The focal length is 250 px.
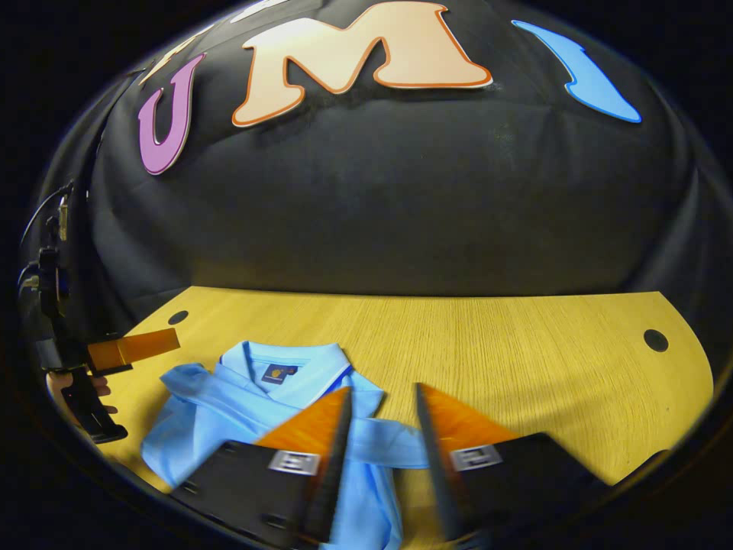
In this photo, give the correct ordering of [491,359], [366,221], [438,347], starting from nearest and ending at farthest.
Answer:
1. [491,359]
2. [438,347]
3. [366,221]

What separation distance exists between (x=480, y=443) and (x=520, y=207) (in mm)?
298

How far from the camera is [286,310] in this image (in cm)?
39.2

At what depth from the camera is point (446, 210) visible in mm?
283

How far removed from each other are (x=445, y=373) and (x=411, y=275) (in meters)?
0.166

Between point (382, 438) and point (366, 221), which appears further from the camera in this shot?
point (366, 221)

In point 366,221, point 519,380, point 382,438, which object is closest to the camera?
point 382,438

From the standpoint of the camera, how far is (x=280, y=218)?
1.112ft

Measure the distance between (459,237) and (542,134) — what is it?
205 millimetres

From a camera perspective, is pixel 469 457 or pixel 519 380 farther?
pixel 519 380

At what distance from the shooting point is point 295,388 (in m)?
0.221

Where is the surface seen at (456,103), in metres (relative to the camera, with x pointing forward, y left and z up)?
(0.209, -0.102, 0.237)

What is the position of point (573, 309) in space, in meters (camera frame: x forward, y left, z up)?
(0.268, -0.314, -0.058)

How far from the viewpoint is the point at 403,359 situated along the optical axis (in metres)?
0.258

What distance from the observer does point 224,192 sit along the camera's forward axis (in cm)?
32.8

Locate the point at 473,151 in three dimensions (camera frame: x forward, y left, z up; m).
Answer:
(0.236, -0.124, 0.169)

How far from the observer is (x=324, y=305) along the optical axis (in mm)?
392

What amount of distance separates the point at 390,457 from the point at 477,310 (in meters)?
0.254

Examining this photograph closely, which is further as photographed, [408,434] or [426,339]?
[426,339]

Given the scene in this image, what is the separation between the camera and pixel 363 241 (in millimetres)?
332

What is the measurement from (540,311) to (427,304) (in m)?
0.176

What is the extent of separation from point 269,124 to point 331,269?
0.269 m

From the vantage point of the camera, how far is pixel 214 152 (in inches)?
11.49
